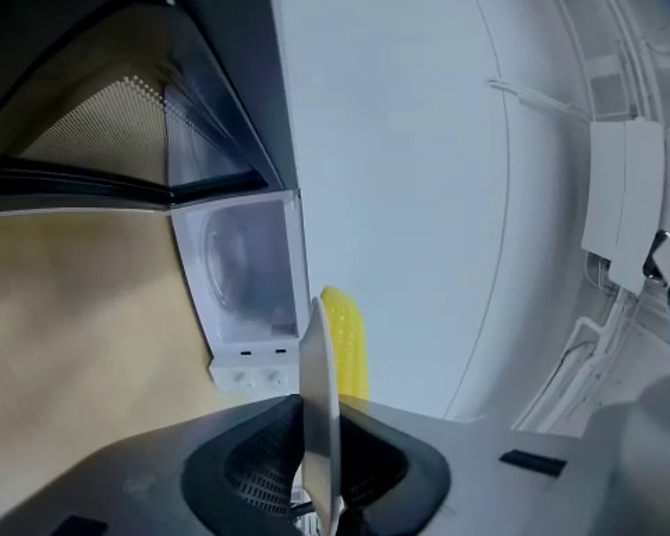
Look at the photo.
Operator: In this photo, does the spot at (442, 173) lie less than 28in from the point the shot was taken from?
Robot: no
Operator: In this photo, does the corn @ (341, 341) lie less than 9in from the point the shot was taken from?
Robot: yes
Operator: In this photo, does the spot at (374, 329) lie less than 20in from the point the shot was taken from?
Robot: no
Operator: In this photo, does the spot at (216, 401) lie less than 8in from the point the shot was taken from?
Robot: no
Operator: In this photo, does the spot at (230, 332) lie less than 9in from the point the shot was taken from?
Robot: no
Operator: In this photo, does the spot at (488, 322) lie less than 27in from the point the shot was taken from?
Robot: no
